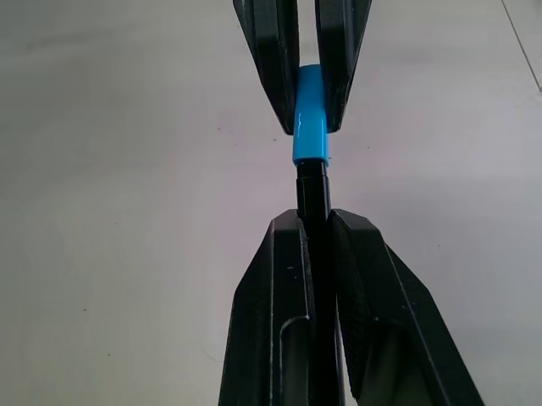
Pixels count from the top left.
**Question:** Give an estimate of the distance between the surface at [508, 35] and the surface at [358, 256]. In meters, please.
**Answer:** 0.28 meters

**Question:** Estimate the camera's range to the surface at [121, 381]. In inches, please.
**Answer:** 6 inches

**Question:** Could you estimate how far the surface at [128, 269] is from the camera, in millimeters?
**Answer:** 165 millimeters

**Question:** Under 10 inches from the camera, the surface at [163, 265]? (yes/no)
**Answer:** yes

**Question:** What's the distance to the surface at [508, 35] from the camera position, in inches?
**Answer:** 10 inches

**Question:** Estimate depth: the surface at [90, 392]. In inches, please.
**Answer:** 6 inches

